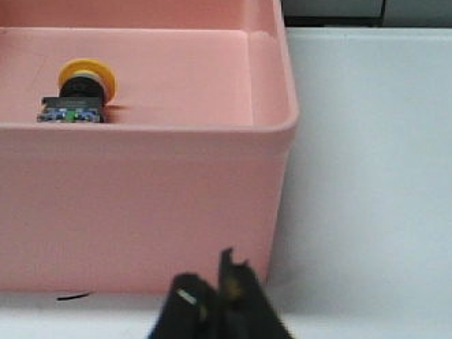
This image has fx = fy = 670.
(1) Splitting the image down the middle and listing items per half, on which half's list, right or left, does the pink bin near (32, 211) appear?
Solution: left
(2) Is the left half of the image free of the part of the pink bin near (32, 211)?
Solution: no
